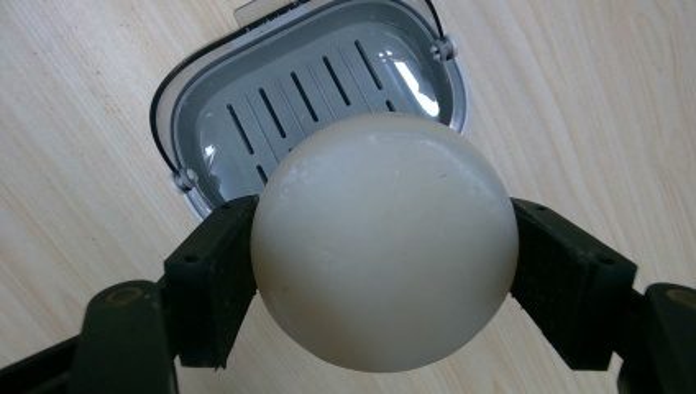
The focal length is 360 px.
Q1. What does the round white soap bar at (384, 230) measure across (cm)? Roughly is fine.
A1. 6

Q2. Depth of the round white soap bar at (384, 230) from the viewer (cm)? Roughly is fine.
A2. 8

